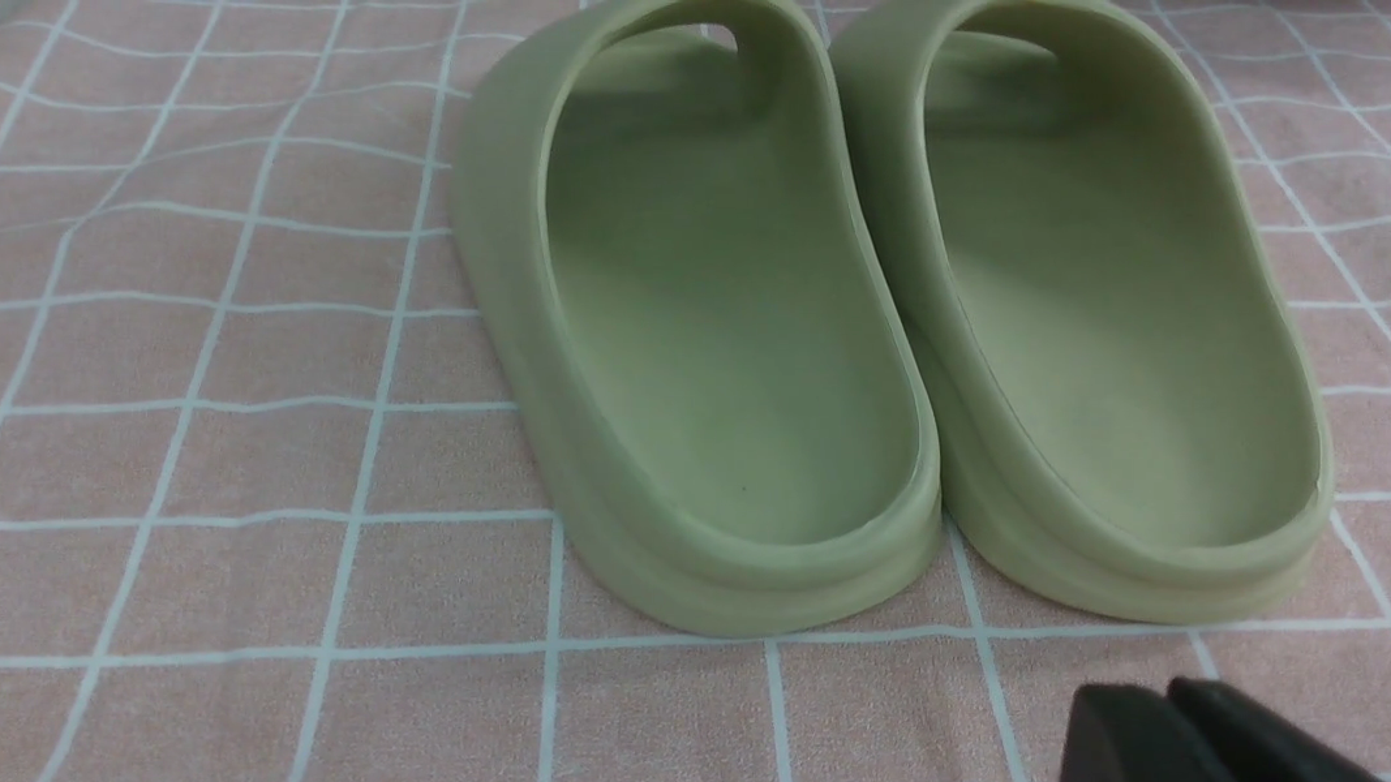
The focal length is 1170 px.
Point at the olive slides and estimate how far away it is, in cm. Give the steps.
Pixel: (889, 326)
Endpoints: (487, 325), (1276, 297)
Apparent size = √((1276 − 487)² + (325 − 297)²) = 789 px
Real size ≈ 20.9 cm
Depth = focal length × real size / apparent size = 1170 × 20.9 / 789 = 31.0 cm
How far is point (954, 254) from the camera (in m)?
0.35
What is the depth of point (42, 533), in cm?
27.8
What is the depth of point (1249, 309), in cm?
31.7
